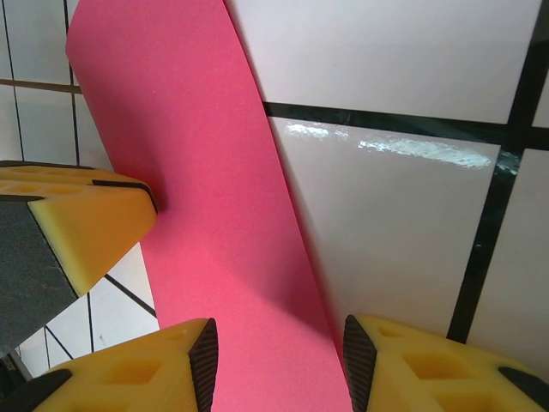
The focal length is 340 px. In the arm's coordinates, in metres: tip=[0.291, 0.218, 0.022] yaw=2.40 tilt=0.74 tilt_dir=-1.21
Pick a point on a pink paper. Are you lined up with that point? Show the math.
Pink paper: at (163, 72)
Where the gripper would land if it went straight down: (307, 318)
Offset right in the image ≈ -0.061 m
Offset up in the image ≈ 0.081 m
Image right, in the arm's axes = (cos(yaw), sin(yaw)) = (cos(2.40), sin(2.40)) = (-0.737, 0.675)
Image up, in the arm's axes = (-sin(yaw), cos(yaw)) = (-0.675, -0.737)
Move = offset right × image right + offset up × image up = -0.061 × (-0.737, 0.675) + 0.081 × (-0.675, -0.737) = (-0.010, -0.101) m
Target = tip + move = (0.291, 0.218) + (-0.010, -0.101) = (0.281, 0.117) m
Length of the move = √((-0.010)² + (-0.101)²) = 0.101 m
Lined up (within 0.02 m)? 0.101 ≥ 0.02, so no
